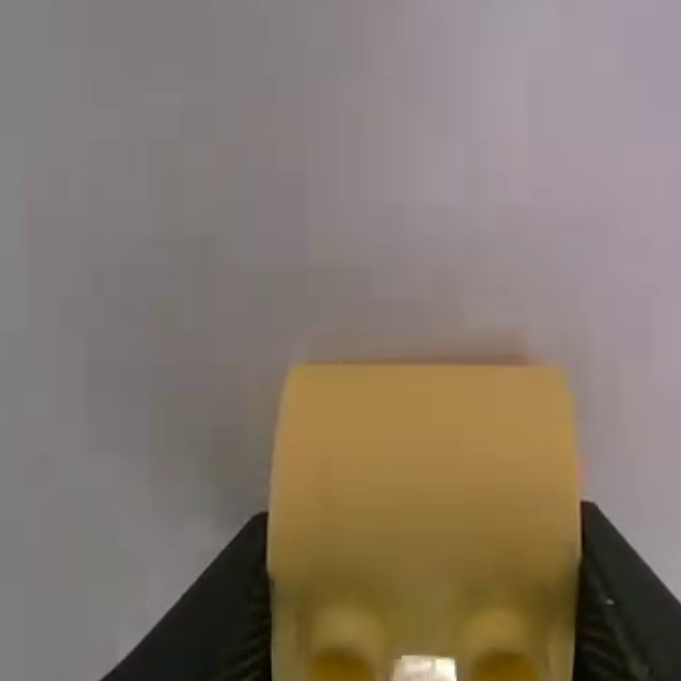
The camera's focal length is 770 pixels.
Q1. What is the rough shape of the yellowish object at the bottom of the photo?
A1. Blocky, with a curved upper surface.

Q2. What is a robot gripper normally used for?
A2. It is used to grasp, hold and move objects.

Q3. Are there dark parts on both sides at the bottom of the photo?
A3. Yes, on both sides.

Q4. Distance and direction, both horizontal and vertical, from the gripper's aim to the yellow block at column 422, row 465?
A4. Left 0 centimetres / up 2 centimetres

